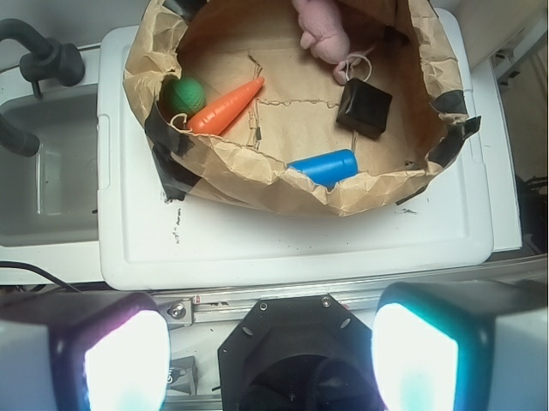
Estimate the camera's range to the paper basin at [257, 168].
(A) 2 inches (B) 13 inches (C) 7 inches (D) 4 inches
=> C
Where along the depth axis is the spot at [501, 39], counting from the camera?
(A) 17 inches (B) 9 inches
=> B
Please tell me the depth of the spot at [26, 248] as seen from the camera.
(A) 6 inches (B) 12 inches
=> B
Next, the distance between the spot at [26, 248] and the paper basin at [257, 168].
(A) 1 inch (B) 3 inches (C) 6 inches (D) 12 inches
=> D
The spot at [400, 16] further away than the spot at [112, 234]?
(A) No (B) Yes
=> A
